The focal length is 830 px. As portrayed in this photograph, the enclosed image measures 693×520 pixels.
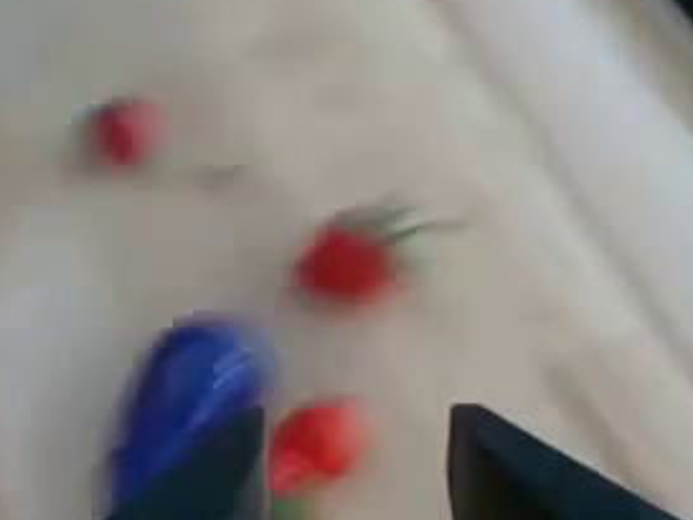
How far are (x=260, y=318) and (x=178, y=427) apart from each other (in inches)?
2.28

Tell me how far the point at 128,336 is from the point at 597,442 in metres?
0.161

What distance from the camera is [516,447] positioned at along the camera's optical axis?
90mm

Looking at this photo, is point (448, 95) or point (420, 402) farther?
point (448, 95)

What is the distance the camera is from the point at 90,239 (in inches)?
11.34

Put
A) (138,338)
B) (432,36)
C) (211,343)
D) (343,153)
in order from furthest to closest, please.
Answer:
(432,36), (343,153), (138,338), (211,343)

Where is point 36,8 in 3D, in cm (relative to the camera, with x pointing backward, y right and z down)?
(-32.9, -12.6, -10.1)

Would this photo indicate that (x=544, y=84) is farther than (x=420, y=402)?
Yes

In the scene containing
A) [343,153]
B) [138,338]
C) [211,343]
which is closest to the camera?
[211,343]

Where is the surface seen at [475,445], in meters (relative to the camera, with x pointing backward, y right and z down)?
(-0.091, 0.014, 0.021)

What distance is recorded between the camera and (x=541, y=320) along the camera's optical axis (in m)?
0.296

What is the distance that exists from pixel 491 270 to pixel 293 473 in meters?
0.111

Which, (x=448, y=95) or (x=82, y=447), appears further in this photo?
(x=448, y=95)

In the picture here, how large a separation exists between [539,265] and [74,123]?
181 millimetres

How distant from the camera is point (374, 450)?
10.53 inches

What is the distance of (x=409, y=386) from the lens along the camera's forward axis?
279 millimetres

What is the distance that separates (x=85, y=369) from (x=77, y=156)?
0.084 m

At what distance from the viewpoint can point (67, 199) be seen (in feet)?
0.965

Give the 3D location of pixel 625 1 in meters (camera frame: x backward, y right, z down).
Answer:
(-0.369, 0.119, -0.111)

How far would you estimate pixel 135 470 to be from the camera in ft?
0.768

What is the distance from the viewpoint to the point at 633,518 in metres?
0.073

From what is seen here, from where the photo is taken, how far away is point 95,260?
28.5 cm

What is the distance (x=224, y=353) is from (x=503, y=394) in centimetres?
9.8
